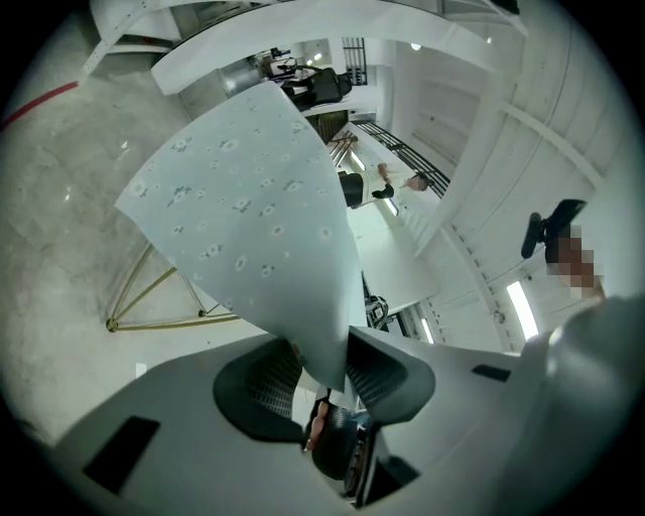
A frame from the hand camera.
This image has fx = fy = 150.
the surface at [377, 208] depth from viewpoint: 4.18 m
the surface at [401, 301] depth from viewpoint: 2.91 m
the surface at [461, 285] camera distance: 2.19 m
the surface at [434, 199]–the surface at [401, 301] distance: 2.19 m
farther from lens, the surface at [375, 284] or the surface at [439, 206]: the surface at [375, 284]
